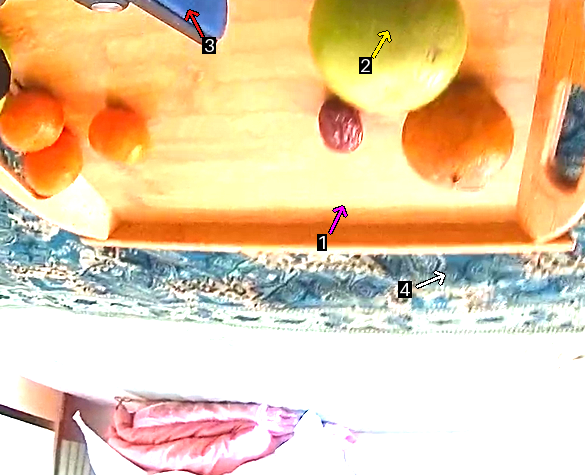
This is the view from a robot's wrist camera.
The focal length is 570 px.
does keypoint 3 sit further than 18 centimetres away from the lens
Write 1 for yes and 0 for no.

0

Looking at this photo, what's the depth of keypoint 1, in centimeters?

37.1 centimetres, roughly.

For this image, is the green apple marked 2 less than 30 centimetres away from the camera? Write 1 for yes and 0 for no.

1

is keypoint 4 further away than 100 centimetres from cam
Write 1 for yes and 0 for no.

0

